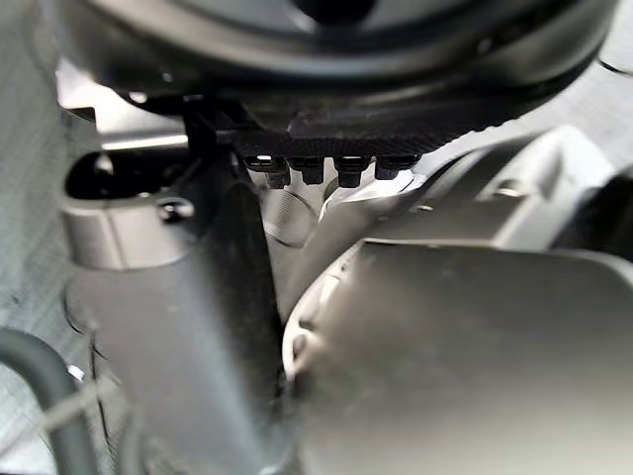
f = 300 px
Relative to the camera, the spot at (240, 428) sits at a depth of 0.064m.
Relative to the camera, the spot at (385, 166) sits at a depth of 0.116m.
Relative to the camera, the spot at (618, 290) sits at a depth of 0.044m.
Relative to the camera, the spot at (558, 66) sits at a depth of 0.045m.
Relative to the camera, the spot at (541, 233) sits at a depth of 0.062m.
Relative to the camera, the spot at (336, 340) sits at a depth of 0.068m.
